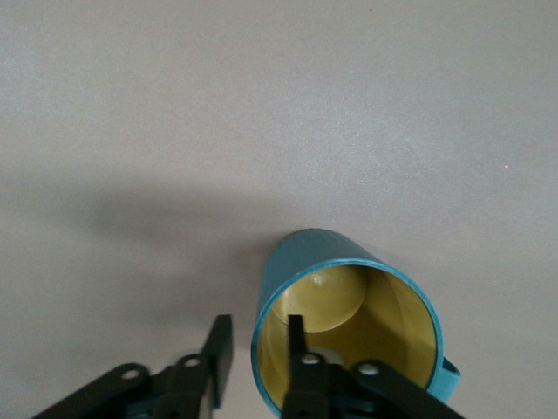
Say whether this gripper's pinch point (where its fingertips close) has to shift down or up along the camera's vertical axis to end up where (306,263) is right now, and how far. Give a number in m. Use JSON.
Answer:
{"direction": "up", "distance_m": 0.037}

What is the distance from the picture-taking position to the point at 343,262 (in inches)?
5.73

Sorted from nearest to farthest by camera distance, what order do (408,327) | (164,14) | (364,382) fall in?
(364,382), (408,327), (164,14)

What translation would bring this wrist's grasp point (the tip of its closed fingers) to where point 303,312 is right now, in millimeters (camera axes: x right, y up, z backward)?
(25, -5, -53)

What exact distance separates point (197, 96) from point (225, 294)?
134 millimetres

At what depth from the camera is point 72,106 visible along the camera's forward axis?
0.711ft

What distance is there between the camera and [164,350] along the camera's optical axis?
0.235 m

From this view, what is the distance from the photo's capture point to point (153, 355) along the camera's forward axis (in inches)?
9.26

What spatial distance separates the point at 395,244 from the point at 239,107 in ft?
0.461

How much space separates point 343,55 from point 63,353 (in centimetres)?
27.9

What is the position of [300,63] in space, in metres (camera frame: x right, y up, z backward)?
(0.012, 0.096, -0.219)

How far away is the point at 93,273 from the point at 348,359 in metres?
0.175

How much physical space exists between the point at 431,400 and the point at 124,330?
0.680 ft

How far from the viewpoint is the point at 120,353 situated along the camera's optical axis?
234 mm

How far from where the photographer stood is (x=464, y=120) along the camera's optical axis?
8.89 inches

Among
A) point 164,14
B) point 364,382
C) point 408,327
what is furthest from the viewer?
point 164,14

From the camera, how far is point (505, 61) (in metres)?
0.223

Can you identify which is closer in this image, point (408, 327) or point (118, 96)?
point (408, 327)

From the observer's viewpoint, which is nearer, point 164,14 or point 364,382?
point 364,382

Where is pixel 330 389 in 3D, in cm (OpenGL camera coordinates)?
(1.6, -5.7, -10.7)

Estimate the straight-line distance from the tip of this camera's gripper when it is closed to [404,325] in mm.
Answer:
74

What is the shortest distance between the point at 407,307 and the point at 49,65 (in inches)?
10.17

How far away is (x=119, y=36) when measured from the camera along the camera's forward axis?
8.40 inches

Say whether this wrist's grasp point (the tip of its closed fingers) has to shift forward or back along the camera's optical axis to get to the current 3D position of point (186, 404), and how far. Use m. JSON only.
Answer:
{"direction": "back", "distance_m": 0.075}

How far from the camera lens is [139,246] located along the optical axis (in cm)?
22.7

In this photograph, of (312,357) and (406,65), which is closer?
(312,357)

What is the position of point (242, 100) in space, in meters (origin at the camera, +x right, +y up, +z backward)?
(-0.025, 0.072, -0.220)
